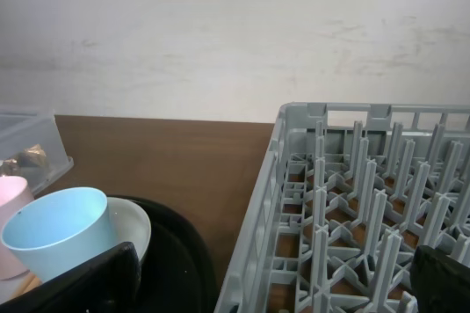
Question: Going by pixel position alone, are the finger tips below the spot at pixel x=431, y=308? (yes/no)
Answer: no

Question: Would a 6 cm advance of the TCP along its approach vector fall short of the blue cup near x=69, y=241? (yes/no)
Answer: yes

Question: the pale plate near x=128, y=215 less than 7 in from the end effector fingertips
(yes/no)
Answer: no

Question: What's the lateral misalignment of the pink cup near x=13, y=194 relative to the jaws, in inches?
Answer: 10.3 in left

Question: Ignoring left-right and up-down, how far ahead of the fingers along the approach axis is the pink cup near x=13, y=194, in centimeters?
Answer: 16.8 cm

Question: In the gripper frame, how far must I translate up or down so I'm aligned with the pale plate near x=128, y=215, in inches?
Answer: 5.9 in down

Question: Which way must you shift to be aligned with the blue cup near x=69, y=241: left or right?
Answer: left

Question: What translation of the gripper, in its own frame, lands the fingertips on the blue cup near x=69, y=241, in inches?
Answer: 6.1 in left, 3.1 in down, 3.7 in forward

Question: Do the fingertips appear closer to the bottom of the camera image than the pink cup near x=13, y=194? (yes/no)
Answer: yes

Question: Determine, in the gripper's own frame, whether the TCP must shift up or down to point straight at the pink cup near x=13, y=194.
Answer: down

